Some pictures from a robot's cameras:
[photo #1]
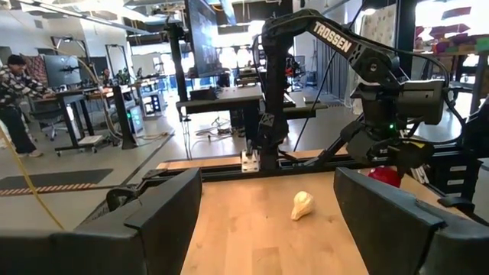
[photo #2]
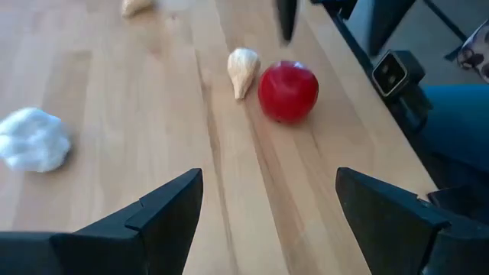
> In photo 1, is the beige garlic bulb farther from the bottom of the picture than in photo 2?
no
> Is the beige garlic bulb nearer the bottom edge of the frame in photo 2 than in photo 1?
no
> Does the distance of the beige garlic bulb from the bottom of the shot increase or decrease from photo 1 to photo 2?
increase
